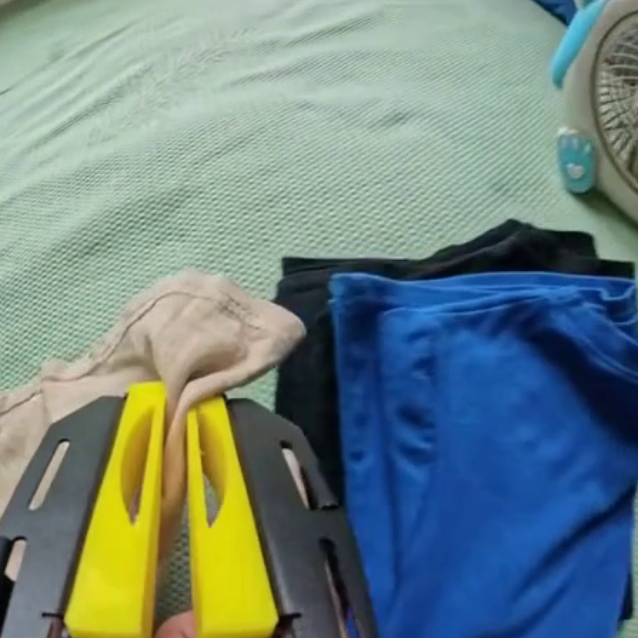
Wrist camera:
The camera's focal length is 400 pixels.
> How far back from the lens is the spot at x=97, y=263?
About 33.8 centimetres from the camera.
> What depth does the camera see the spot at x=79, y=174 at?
It's roughly 38.3 centimetres from the lens.
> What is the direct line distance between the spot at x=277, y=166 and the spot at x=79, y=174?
roughly 22.1 centimetres
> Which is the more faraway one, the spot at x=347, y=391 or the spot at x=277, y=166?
Farther: the spot at x=277, y=166
